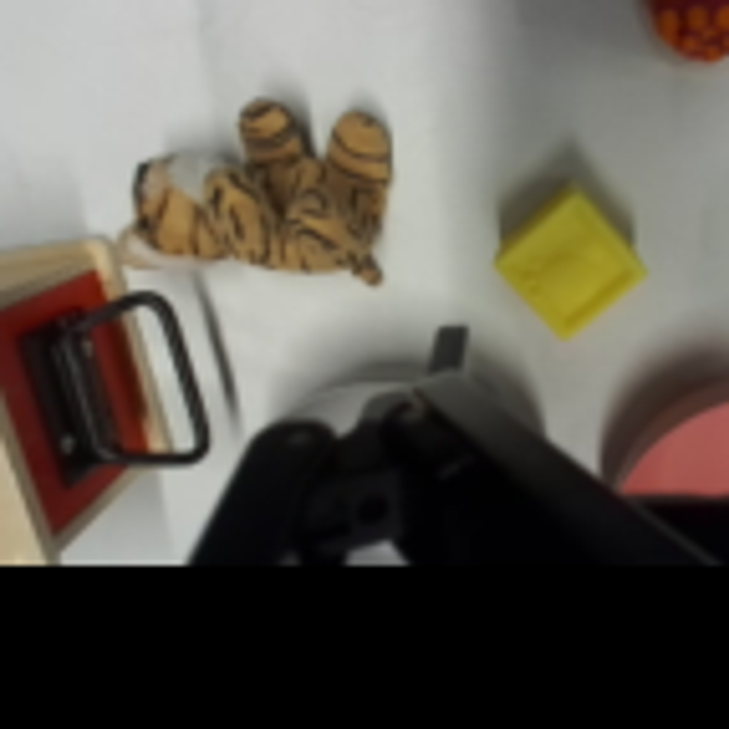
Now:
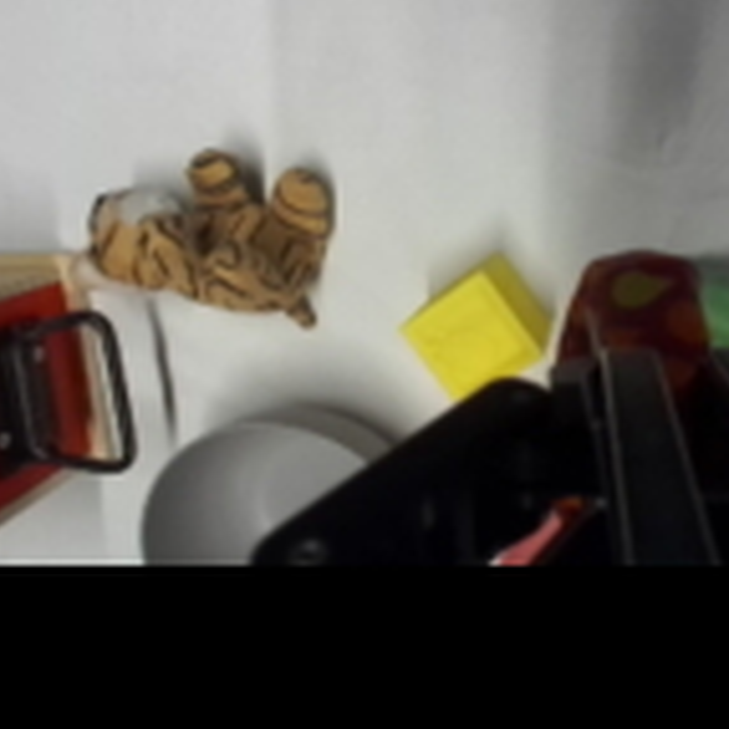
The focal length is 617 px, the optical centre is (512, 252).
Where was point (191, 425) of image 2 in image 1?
[255, 407]
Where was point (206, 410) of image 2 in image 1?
[270, 388]
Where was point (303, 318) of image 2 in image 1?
[369, 275]
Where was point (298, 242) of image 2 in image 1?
[362, 191]
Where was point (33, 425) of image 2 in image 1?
[95, 424]
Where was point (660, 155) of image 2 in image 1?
out of view
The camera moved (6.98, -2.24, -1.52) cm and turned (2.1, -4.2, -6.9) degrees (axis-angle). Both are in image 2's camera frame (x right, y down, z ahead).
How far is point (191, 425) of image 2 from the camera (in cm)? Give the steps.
In image 1: (255, 407)
Lens distortion: small
Without the rotation = (255, 407) rotated by (-2.1, 4.2, 6.9) degrees = (287, 398)
Disparity in x = 287 - 191 = 96 px
Pixels from centre = 287 - 512 = -225 px
Depth = (focal length * move right - pixels from centre * move ahead) / disparity = (617 * 6.98 - (-225) * (-1.52)) / 96 = (4306.66 - 342) / 96 = 3964.66 / 96 = 41.3 cm
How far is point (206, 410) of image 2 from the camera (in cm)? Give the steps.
In image 1: (270, 388)
Lens distortion: small
Without the rotation = (270, 388) rotated by (-2.1, 4.2, 6.9) degrees = (304, 381)
Disparity in x = 304 - 206 = 98 px
Pixels from centre = 304 - 512 = -208 px
Depth = (focal length * move right - pixels from centre * move ahead) / disparity = (617 * 6.98 - (-208) * (-1.52)) / 98 = (4306.66 - 316.16) / 98 = 3990.5 / 98 = 40.7 cm
